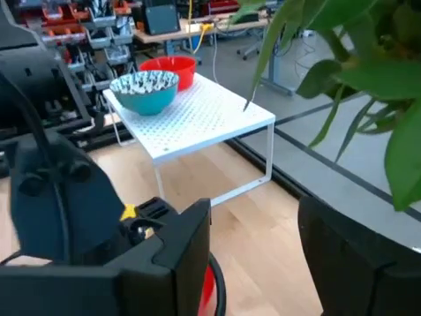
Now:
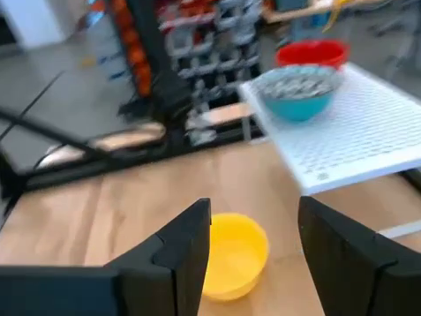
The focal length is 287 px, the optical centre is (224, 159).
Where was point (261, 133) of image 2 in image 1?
[130, 135]
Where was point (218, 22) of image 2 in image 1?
[89, 42]
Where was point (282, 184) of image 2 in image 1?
[150, 173]
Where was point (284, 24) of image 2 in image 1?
[160, 47]
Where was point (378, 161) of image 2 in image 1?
[206, 135]
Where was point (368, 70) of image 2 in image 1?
[238, 87]
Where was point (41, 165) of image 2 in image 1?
out of view
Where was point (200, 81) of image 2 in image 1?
[76, 101]
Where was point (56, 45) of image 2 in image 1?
out of view
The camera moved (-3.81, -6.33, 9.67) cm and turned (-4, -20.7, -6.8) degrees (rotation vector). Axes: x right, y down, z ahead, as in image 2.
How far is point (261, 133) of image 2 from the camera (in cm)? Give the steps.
Match in image 1: (130, 135)
Lens distortion: small
Corrected for the turn = (130, 135) rotated by (4, 20.7, 6.8) degrees = (241, 112)
Disparity in y = 112 - 133 = -21 px
Pixels from centre = 112 - 159 = -47 px
Depth = (focal length * move down - pixels from centre * move ahead) / disparity = (287 * (-6.33) - (-47) * 9.67) / (-21) = (-1816.71 - (-454.49)) / (-21) = -1362.22 / (-21) = 64.9 cm
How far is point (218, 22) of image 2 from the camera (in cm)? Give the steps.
Match in image 1: (89, 42)
Lens distortion: small
Corrected for the turn = (89, 42) rotated by (4, 20.7, 6.8) degrees = (214, 21)
Disparity in x = 214 - 218 = -4 px, too small to triangulate
Depth ≈ 201.8 cm
